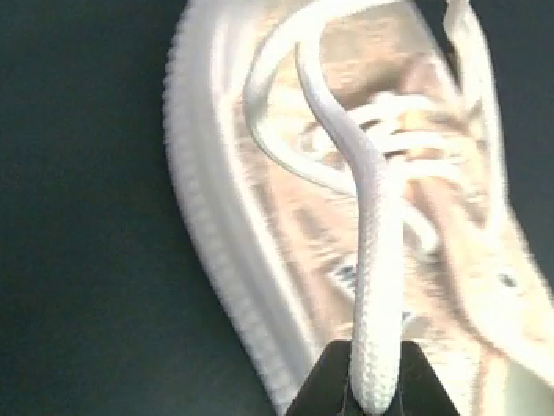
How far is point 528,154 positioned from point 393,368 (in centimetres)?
21.6

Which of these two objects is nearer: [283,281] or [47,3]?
[283,281]

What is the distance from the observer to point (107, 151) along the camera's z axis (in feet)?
0.720

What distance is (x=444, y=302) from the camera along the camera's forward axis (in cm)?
16.4

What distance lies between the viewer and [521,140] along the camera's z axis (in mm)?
266

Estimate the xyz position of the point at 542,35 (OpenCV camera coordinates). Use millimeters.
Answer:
(133, -86, 289)

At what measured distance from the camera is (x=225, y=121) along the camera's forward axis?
0.187m

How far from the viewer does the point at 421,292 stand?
166 millimetres

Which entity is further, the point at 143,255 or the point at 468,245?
the point at 143,255

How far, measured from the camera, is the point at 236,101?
0.616ft

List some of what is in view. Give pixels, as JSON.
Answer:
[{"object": "off-white lace", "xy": [371, 248]}]

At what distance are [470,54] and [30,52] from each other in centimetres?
15.2

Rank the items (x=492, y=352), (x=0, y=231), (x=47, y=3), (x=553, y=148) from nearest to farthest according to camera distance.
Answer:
(x=492, y=352), (x=0, y=231), (x=47, y=3), (x=553, y=148)

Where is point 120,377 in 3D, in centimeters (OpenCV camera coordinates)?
(-4.7, 5.1, 20.0)

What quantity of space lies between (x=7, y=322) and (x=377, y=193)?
0.149 m

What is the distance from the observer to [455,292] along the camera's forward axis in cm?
16.3

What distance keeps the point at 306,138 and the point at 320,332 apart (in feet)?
0.181

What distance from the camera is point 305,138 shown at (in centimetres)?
18.2
